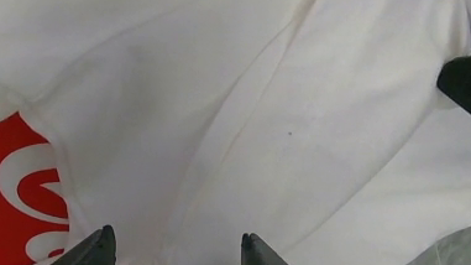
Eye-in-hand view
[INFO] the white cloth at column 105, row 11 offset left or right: Left 2.9 centimeters.
